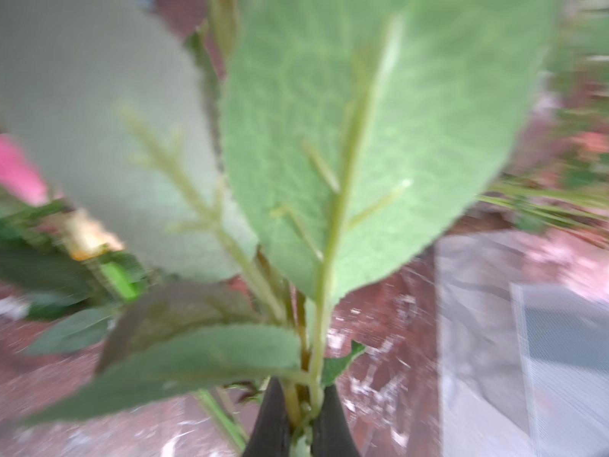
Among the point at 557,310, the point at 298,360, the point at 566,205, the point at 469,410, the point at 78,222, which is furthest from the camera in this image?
the point at 469,410

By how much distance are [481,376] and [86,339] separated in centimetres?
91.2

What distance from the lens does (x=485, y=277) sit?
0.802 metres

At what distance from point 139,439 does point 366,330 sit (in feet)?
1.356

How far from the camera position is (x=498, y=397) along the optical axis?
0.691 metres

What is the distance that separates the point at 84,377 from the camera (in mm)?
250

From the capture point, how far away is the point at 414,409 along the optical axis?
627mm

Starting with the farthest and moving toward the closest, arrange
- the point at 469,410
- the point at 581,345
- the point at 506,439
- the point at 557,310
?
1. the point at 469,410
2. the point at 506,439
3. the point at 557,310
4. the point at 581,345

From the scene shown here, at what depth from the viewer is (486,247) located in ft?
2.707

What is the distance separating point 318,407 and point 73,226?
25.8cm

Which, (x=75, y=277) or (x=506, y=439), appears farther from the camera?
(x=506, y=439)

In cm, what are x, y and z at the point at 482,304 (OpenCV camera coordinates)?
(54.3, 21.7, 78.4)

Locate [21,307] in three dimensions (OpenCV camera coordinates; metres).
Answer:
(-0.256, 0.067, 0.229)

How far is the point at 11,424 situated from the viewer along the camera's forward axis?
21.6cm

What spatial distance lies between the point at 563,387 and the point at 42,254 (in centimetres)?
90.4

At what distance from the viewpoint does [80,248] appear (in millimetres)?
226

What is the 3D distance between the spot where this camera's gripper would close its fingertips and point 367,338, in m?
0.498

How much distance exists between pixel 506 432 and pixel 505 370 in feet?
0.452

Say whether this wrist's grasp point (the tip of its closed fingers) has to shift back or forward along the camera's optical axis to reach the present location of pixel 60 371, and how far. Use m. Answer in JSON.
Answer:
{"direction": "forward", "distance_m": 0.143}

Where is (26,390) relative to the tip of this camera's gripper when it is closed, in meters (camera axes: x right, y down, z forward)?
(-0.244, 0.083, 0.128)

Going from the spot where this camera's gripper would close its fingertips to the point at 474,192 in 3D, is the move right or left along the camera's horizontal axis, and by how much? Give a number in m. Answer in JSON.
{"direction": "right", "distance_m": 0.036}

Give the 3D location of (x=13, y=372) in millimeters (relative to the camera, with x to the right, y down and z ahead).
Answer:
(-253, 117, 220)

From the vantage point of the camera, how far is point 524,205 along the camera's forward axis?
0.323 metres

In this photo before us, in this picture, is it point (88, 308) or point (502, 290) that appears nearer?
point (88, 308)

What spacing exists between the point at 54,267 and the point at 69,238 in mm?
27

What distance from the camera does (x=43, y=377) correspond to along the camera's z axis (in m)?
0.232

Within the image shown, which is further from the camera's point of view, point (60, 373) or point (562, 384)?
point (562, 384)
